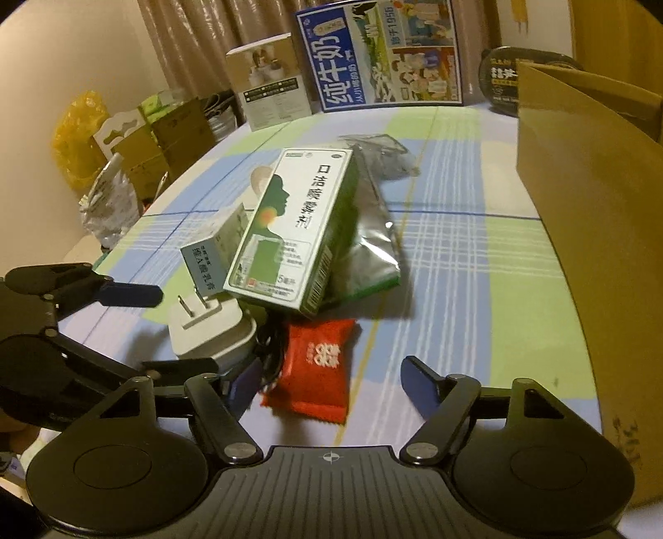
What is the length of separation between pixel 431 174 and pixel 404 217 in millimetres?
86

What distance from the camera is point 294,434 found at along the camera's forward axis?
158mm

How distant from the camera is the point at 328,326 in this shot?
0.185m

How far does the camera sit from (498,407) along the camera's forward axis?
0.258 ft

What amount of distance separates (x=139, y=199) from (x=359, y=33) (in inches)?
40.19

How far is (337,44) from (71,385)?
0.597m

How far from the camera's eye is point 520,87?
0.686ft

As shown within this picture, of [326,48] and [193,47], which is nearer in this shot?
[326,48]

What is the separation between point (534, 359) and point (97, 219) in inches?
49.52

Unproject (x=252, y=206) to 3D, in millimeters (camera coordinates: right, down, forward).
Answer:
(-90, -95, 351)

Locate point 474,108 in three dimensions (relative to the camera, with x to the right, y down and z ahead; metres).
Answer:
(0.260, -0.317, 0.443)

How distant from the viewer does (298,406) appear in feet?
0.530

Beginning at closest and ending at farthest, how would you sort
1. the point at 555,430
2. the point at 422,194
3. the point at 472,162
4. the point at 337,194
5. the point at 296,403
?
the point at 555,430 < the point at 296,403 < the point at 337,194 < the point at 422,194 < the point at 472,162

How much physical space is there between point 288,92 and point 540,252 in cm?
53.3

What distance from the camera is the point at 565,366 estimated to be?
14.2cm

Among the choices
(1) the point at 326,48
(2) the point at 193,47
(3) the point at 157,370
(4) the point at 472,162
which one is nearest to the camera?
(3) the point at 157,370

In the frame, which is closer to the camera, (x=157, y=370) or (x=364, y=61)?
(x=157, y=370)

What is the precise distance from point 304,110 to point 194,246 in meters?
0.493

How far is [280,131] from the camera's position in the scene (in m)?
0.528

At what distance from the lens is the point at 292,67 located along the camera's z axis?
1.582 feet

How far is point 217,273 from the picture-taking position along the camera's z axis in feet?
0.634

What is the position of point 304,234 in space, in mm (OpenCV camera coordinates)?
(-14, -31, 182)
